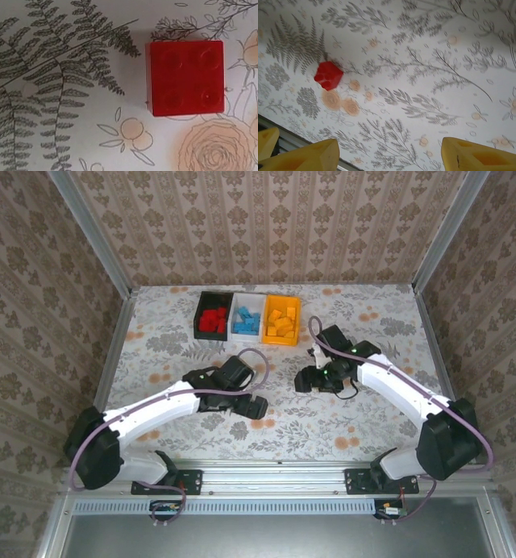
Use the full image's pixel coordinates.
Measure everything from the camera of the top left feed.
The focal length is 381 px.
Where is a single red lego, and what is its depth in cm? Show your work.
Position in the image: (184, 77)
Edges: (147, 78), (223, 77)
Size in pixels = sqrt((223 - 147)**2 + (78 - 77)**2) = 76 px
True size ~ 3.2 cm
Distance = focal length * true size / size in pixels = 381 * 3.2 / 76 = 16.0 cm
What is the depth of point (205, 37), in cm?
18.0
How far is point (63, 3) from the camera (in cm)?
16.6
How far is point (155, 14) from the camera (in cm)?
17.5
